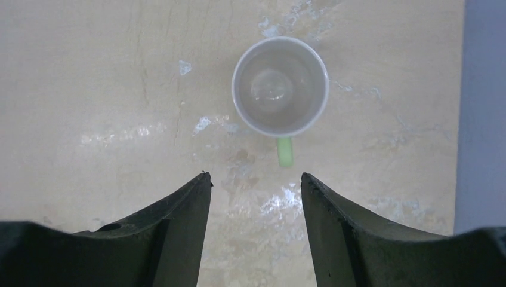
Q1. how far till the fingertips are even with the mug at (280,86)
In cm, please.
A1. around 18.1 cm

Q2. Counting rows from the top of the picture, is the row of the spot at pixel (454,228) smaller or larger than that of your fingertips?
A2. larger

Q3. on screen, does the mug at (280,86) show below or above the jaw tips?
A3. above

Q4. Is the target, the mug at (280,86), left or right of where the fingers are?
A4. right

